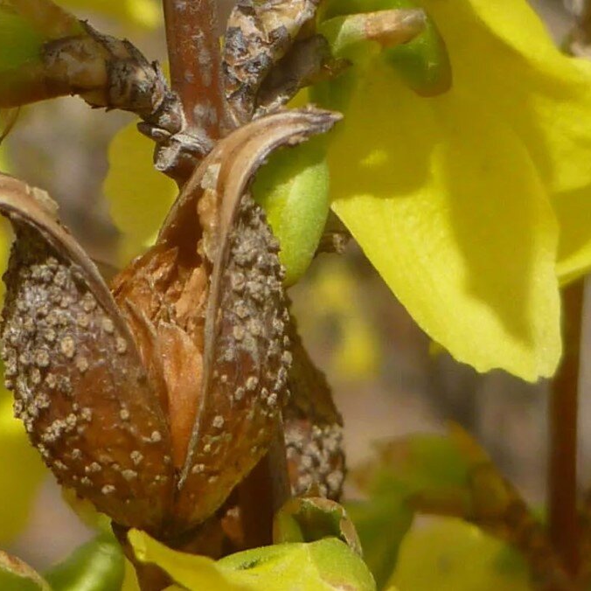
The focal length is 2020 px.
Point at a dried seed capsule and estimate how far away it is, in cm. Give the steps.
Position in the image: (151, 337)
Edges: (121, 522), (238, 129)
Size in the image = sqrt((238 - 121)^2 + (522 - 129)^2) = 410 px
Physical size: about 1.2 cm
Distance from the camera = focal length * physical size / size in the image = 2020 * 1.2 / 410 = 5.9 cm
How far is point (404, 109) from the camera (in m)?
0.071
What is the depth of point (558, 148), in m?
0.070
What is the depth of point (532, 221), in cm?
6.9
